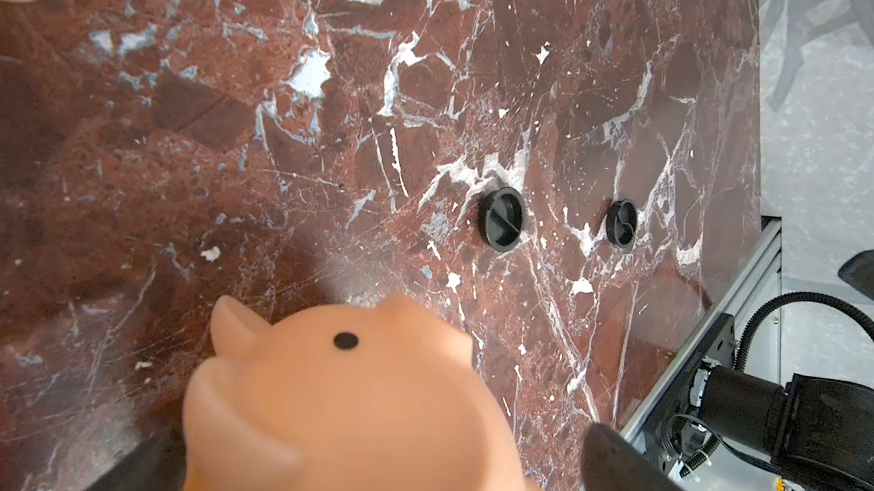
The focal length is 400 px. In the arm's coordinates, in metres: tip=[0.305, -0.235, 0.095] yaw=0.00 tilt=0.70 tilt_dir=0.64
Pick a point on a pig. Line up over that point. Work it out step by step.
Pig: pixel (360, 436)
Where the gripper would land: (266, 339)
Error right in the image: about -0.007 m, ignoring height (the point only appears right of the landing spot because of the viewpoint)
Error up in the image: about 0.006 m, ignoring height (the point only appears below the landing spot because of the viewpoint)
Image right, in the arm's axes = (cos(yaw), sin(yaw)) = (cos(0.00), sin(0.00)) = (1.000, 0.000)
Image up, in the arm's axes = (-sin(yaw), cos(yaw)) = (0.000, 1.000)
Move = error right * image right + error up * image up = -0.007 * (1.000, 0.000) + 0.006 * (0.000, 1.000) = (-0.007, 0.006) m
New position = tip + move = (0.305, -0.235) + (-0.007, 0.006) = (0.298, -0.229) m
Length of the move = sqrt((-0.007)^2 + 0.006^2) = 0.009 m
Lined up before moving (within 0.02 m)? 0.009 < 0.02, so yes
